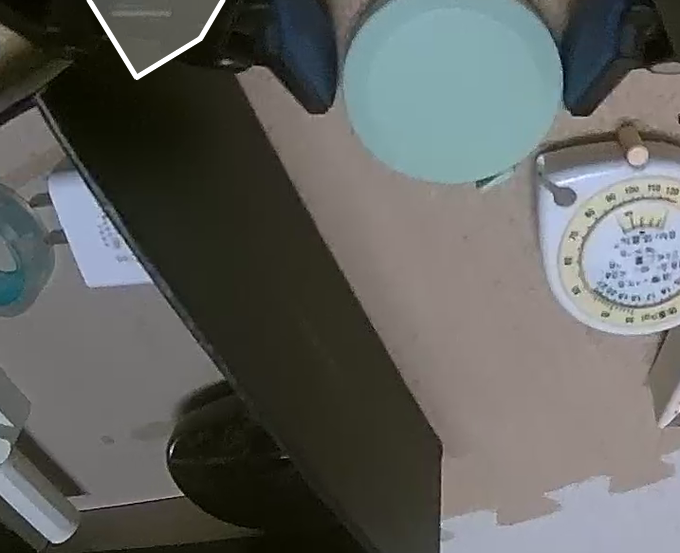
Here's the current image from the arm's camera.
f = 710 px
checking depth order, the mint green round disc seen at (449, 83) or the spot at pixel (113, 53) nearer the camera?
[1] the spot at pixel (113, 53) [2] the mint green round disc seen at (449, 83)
1
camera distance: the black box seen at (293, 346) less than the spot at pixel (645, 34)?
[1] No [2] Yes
1
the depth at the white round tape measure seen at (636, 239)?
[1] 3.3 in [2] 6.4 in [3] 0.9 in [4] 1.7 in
2
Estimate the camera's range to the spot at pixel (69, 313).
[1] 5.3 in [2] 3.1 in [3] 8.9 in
3
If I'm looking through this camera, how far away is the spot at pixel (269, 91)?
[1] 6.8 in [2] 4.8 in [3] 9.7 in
1
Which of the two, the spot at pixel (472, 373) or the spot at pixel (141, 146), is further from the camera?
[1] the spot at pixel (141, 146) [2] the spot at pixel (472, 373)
2
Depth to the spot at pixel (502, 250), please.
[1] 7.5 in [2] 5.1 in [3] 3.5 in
1
